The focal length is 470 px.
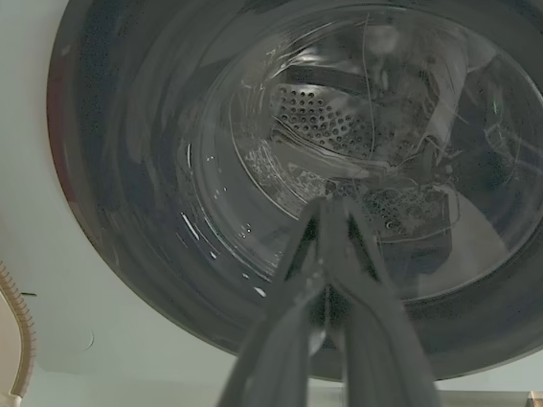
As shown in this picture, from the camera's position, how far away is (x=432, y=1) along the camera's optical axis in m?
0.285

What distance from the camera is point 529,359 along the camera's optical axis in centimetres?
45.6

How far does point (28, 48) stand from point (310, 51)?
0.684 ft

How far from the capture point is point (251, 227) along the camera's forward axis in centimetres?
46.3

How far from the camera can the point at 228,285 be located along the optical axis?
18.94 inches

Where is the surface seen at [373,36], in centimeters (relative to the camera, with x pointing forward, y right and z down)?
(32.2, 7.2, -11.8)

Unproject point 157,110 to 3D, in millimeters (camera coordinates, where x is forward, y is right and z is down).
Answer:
(366, -85, -71)

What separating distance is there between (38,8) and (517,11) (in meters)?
0.323

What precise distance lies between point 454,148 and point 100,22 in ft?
0.918

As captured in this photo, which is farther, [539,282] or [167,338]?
[167,338]

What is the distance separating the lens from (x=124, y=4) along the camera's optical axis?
314mm

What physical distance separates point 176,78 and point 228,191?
11.9 cm

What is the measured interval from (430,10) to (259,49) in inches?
4.86

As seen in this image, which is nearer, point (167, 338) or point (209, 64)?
point (209, 64)

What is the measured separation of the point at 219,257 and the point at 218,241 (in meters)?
0.018

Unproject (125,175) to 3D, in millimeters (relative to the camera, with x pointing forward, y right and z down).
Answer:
(394, -116, -23)

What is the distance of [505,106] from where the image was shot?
1.049 ft

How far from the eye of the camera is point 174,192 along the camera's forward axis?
0.413 metres

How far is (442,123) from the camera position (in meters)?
0.358

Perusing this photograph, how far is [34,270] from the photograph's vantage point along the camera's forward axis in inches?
19.82
